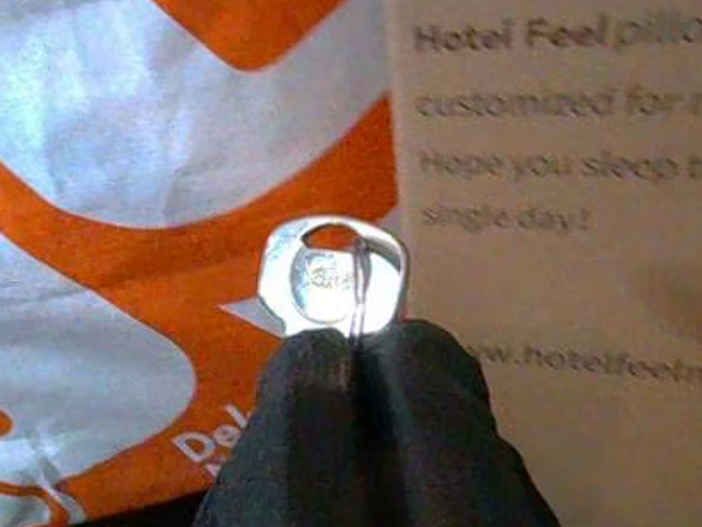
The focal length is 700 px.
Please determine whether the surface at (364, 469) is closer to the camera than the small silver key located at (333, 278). Yes
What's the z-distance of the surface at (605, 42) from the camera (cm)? 12.9 centimeters
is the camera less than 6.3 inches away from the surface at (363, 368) Yes
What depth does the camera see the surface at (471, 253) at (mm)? 168 millimeters
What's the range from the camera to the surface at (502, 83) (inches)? 5.5 inches
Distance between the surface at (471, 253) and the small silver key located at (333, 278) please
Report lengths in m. 0.074 meters
